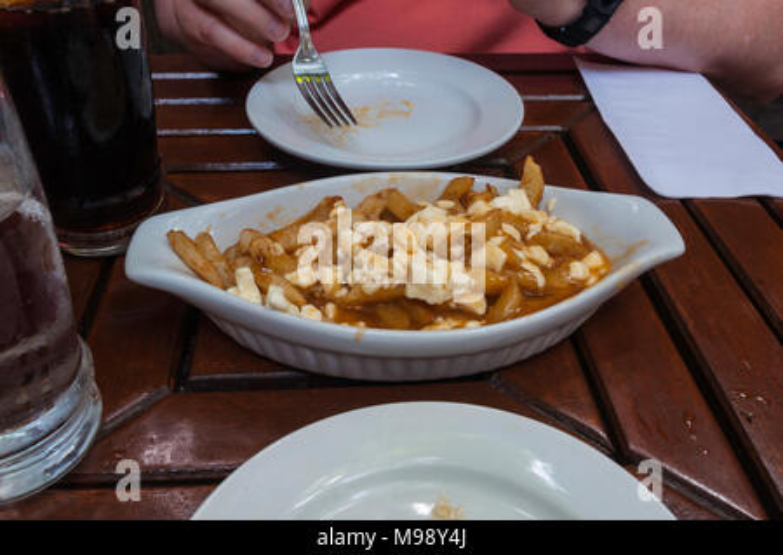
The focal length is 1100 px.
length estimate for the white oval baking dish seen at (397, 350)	243 millimetres
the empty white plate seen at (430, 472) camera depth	428 millimetres
